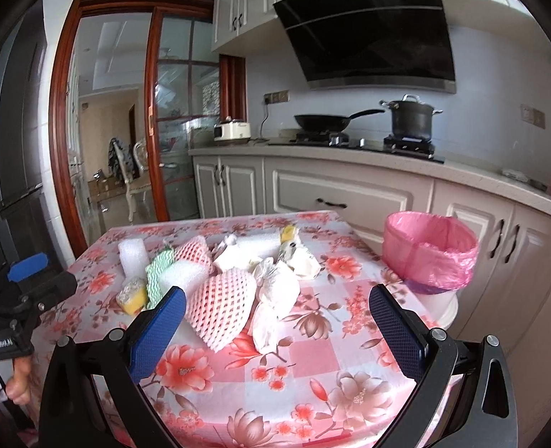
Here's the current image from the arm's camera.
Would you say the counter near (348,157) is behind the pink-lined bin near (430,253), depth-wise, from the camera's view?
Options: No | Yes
Yes
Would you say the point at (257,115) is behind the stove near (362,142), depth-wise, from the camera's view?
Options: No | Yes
Yes
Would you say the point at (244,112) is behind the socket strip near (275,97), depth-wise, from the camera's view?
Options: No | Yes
Yes
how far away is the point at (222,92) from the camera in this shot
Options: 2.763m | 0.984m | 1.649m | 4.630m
1.649m
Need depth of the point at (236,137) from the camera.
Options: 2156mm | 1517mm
1517mm
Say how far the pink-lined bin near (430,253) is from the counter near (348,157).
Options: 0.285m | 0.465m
0.465m
